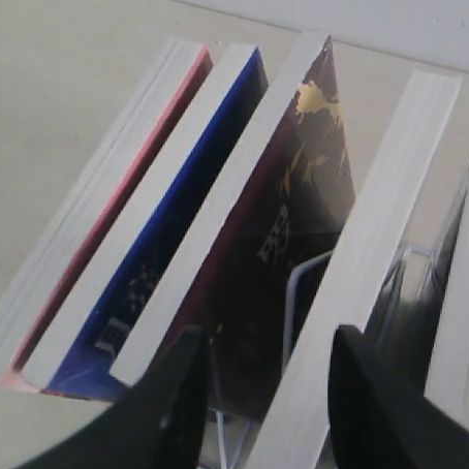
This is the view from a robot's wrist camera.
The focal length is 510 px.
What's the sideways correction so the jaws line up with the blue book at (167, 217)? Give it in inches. Left by 1.5 in
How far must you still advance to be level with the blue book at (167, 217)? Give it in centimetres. 7.4 cm
